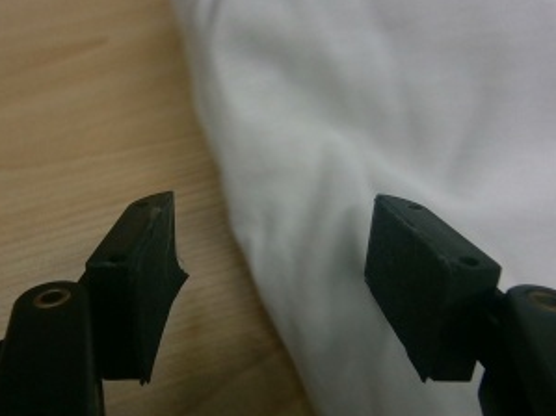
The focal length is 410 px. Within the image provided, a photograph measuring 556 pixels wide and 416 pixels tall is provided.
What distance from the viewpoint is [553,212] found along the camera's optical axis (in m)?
0.146

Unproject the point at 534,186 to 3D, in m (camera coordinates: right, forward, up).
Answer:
(0.089, 0.150, 0.007)

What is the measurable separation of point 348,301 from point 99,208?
8.6cm

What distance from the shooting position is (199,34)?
0.176 m

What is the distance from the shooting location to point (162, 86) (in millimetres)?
162

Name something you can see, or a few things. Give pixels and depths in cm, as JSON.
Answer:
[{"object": "cloth", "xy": [447, 101], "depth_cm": 16.7}]

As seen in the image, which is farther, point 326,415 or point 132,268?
point 326,415

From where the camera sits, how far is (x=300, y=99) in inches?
6.47

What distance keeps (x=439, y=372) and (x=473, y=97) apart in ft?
0.415

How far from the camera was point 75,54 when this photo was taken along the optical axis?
0.167 m

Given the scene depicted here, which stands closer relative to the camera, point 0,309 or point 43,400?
point 43,400

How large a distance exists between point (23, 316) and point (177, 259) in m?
0.066

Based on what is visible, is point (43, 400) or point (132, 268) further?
point (132, 268)

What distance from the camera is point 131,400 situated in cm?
10.6

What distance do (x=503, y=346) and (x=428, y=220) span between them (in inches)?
1.18

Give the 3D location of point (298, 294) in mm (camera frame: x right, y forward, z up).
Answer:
(5, 114, -24)

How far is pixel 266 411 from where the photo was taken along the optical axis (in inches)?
4.29

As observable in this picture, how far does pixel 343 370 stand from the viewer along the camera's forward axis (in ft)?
0.321
